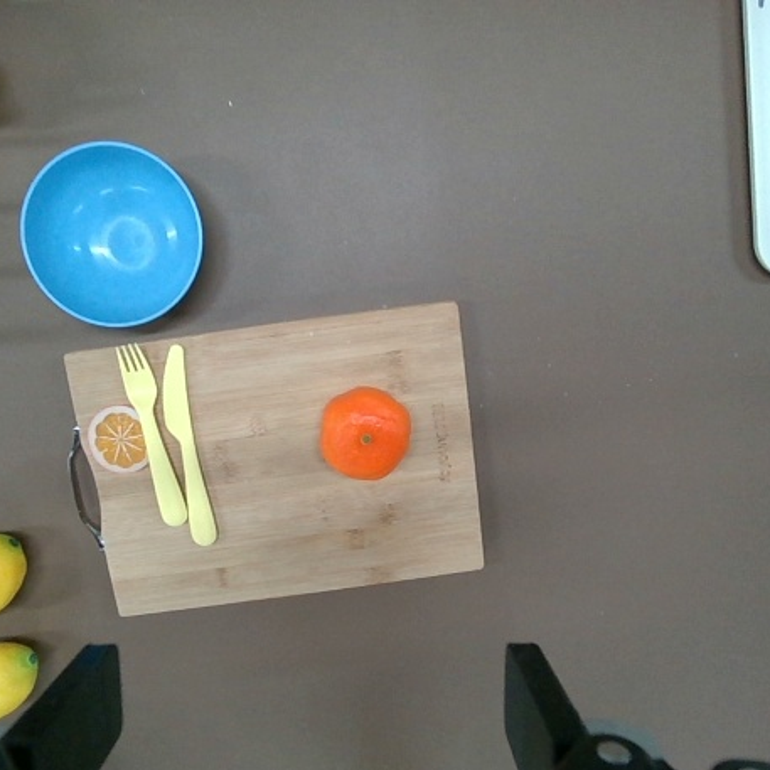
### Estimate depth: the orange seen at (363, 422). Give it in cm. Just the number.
49.7

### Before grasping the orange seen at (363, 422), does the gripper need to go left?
Nope.

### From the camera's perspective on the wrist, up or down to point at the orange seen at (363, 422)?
up

